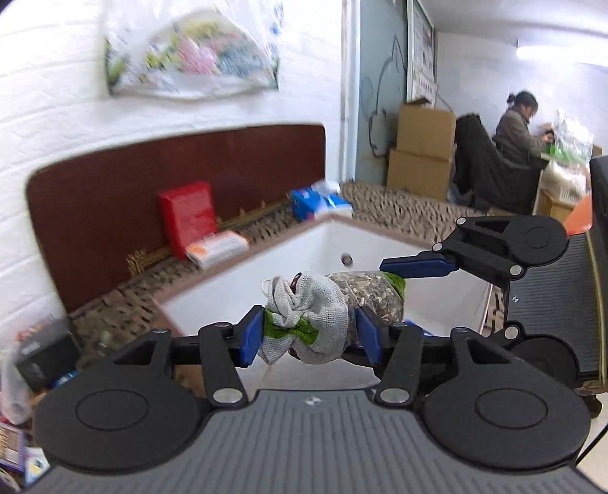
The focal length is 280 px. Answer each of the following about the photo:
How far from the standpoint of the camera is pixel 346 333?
0.14 m

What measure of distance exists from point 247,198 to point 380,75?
0.98 metres

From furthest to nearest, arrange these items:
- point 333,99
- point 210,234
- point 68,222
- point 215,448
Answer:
1. point 333,99
2. point 210,234
3. point 68,222
4. point 215,448

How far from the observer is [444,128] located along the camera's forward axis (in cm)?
127.1

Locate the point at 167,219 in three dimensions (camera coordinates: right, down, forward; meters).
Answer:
(-0.269, -0.060, 0.477)

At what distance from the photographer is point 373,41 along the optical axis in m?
1.01

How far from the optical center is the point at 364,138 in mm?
1140

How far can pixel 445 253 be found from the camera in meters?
0.16

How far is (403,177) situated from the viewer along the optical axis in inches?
57.32

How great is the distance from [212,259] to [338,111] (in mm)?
748

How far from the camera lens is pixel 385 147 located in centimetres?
135.9

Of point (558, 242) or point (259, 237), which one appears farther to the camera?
point (259, 237)

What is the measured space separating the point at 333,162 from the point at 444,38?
218.3 cm

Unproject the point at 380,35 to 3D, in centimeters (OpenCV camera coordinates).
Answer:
(32.6, -104.7, 105.6)

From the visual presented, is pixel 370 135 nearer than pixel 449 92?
Yes

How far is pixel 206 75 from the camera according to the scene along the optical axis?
44.9 centimetres

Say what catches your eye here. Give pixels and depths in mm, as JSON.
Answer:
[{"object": "white-orange packet", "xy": [216, 248], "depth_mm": 498}, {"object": "person", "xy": [521, 128], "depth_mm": 1561}, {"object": "white-lined brown box", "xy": [304, 246], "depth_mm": 393}, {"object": "dark headboard", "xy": [114, 197], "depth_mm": 392}, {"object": "blue-white pack", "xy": [319, 202], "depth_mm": 608}, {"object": "red box", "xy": [188, 216], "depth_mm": 489}]

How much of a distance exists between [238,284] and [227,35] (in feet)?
1.52
